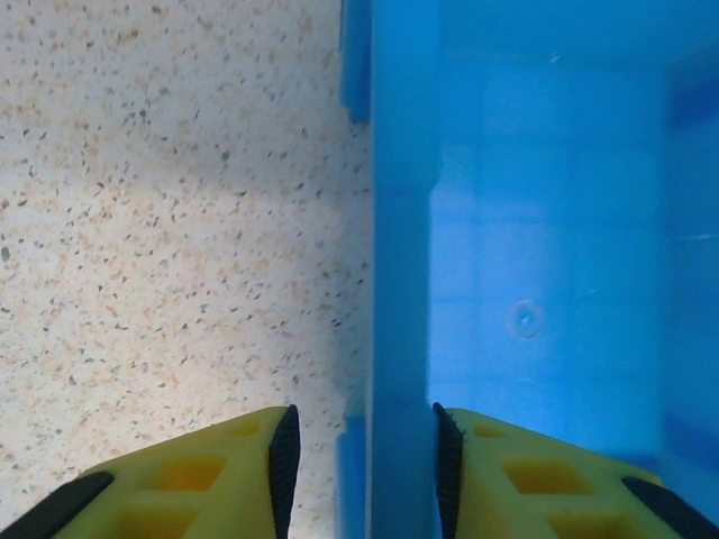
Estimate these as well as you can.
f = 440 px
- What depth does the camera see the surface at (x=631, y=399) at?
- Roughly 18.8 centimeters.
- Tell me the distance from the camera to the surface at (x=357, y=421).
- Roughly 18.0 centimeters.
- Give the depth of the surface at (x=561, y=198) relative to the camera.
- Roughly 18.4 centimeters.
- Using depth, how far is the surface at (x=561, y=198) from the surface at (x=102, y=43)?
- Roughly 19.8 centimeters.
